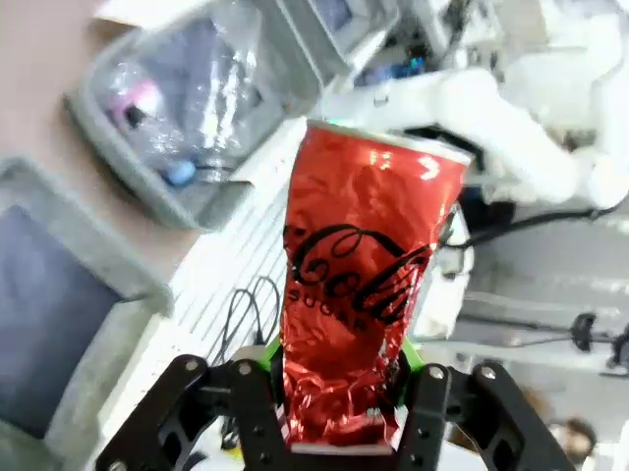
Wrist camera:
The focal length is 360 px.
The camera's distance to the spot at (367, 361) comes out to 11 centimeters.
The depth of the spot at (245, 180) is 41 centimeters.
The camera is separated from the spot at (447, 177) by 9 centimeters.
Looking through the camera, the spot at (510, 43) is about 194 centimeters away.
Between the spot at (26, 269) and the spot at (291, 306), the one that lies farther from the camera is the spot at (26, 269).
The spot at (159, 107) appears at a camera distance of 35 centimeters.
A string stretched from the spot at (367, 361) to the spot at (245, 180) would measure 33 centimeters.
